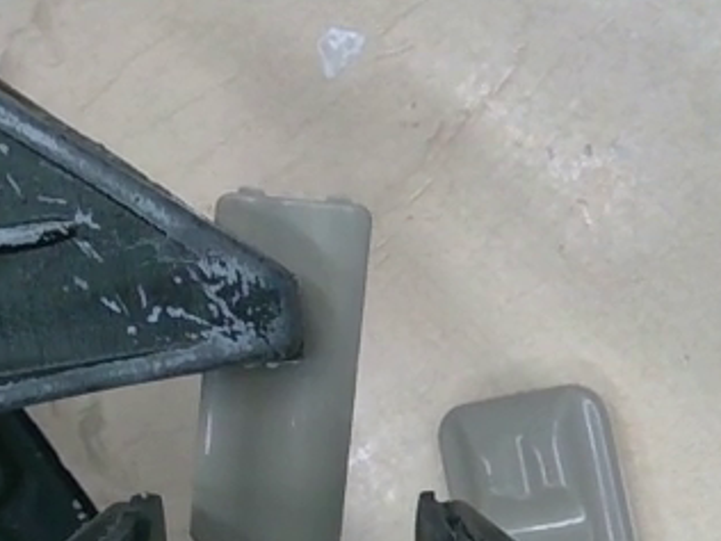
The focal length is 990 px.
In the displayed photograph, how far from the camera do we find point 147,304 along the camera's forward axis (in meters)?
0.140

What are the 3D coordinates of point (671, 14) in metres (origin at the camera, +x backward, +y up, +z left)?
(-0.297, 0.074, -0.090)

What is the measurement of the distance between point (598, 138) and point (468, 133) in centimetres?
4.0

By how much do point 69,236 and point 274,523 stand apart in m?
0.053

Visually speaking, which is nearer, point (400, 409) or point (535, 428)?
point (535, 428)

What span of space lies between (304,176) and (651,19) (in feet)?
0.387

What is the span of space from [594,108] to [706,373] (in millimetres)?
84

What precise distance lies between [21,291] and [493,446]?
0.571 ft

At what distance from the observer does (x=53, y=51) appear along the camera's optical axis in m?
0.381

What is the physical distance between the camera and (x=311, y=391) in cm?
14.9

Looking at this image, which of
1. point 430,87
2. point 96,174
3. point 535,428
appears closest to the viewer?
point 96,174

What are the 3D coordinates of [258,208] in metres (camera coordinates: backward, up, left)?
(-0.148, 0.009, 0.015)

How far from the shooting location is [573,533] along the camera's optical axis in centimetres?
27.3

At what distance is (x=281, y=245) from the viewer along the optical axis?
14.8 cm

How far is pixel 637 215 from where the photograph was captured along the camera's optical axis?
29.5cm

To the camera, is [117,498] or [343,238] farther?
[117,498]

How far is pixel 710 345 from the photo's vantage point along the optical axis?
0.934 ft

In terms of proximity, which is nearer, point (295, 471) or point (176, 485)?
point (295, 471)

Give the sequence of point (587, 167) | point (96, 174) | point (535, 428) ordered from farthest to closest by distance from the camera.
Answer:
1. point (587, 167)
2. point (535, 428)
3. point (96, 174)

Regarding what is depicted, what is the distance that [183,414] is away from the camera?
0.346m

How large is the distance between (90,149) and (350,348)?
1.89 inches

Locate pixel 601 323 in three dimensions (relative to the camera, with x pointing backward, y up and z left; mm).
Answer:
(-296, -16, -70)

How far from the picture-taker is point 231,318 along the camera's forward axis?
14.0 centimetres
